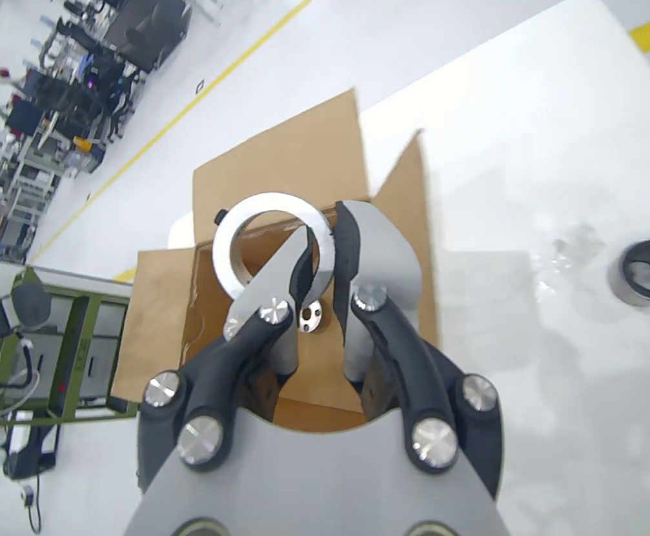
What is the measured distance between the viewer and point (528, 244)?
340 mm

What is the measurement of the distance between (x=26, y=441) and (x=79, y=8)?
170.55 inches

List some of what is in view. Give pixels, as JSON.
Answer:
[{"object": "silver metal ring", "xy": [263, 222]}]

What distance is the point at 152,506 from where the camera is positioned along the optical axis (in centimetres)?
5.3

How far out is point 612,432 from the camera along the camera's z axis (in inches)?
10.94

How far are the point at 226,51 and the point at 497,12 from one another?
89.10 inches

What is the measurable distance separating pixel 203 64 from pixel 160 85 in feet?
3.169

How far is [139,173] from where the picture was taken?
294.5 centimetres

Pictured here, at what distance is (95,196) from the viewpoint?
362.5 cm

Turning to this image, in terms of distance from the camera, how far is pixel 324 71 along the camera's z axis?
1589 mm

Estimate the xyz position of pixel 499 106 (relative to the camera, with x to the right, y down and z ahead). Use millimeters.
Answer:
(233, -216, 377)

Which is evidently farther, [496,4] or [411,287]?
[496,4]

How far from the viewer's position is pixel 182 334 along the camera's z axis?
0.443 meters

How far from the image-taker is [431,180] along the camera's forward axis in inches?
16.70

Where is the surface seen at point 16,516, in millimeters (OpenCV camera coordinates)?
(-2726, 2240, 2607)

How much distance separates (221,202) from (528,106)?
42.8 cm

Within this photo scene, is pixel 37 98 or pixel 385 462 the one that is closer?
pixel 385 462

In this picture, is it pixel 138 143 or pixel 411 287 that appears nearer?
pixel 411 287
